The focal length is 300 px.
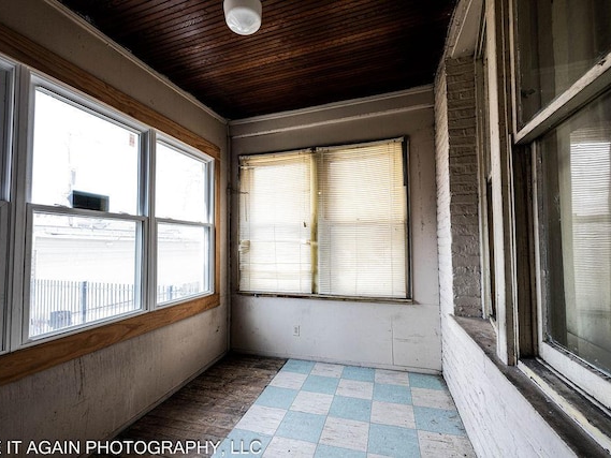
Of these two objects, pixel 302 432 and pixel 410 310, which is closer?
pixel 302 432

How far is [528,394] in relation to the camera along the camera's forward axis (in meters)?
1.08

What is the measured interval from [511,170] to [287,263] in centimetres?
246

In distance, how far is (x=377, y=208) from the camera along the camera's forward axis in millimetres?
3145

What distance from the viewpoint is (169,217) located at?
2676mm

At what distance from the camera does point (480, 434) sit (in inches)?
68.2

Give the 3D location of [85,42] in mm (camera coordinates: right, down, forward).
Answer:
(-1481, -1254, 1929)

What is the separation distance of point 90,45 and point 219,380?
2929 mm

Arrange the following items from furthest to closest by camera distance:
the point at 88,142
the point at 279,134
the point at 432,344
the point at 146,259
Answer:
the point at 279,134, the point at 432,344, the point at 146,259, the point at 88,142

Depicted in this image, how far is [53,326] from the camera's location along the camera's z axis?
66.6 inches

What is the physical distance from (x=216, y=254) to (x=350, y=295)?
1.55 m

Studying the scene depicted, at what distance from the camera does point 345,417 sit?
7.37ft

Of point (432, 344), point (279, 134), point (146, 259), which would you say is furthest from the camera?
point (279, 134)

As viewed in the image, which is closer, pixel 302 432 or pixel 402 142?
pixel 302 432

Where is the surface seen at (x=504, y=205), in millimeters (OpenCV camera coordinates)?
(868, -104, 1343)

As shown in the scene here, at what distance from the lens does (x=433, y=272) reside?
2.99 meters

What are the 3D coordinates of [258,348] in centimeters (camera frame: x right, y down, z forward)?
(-56, 140, 347)

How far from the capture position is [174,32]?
2129 millimetres

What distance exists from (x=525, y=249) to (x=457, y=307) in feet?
4.01

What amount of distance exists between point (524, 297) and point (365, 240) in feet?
6.38

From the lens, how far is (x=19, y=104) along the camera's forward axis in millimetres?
1531

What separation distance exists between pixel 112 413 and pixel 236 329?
5.33 ft
